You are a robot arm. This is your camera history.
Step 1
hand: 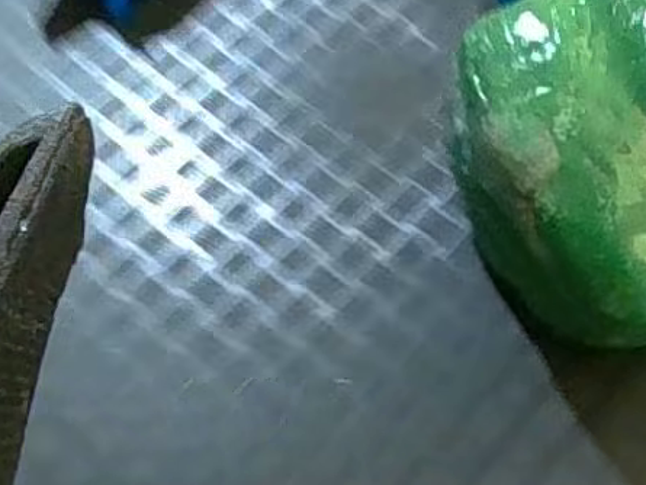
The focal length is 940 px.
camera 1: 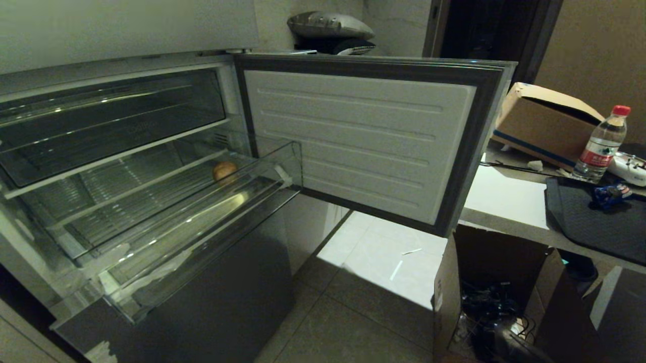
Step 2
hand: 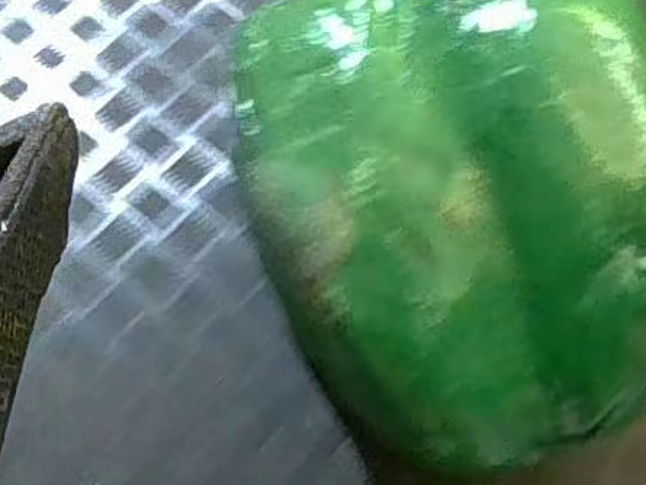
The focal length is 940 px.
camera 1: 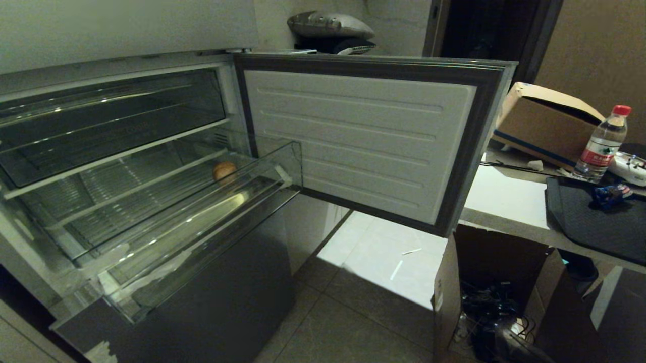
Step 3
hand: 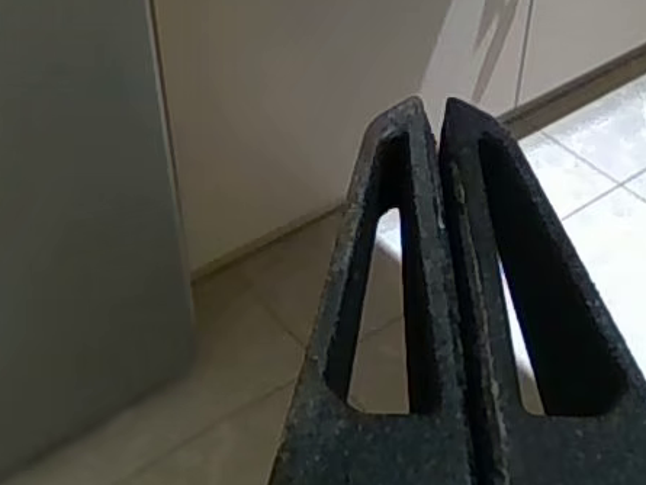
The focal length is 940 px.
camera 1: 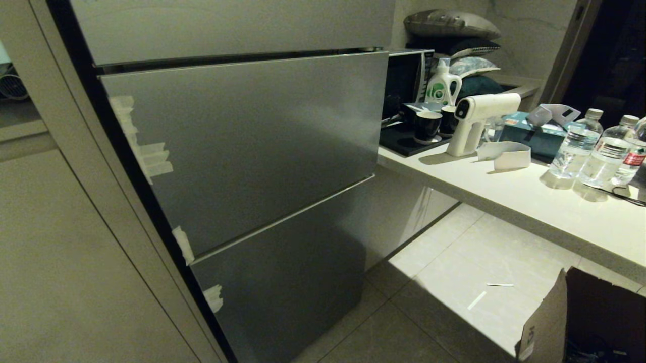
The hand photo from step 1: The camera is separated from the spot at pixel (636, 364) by 227 mm.
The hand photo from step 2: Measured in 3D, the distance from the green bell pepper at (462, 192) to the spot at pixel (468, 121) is 10 mm.
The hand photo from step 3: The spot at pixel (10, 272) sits 939 mm from the camera.
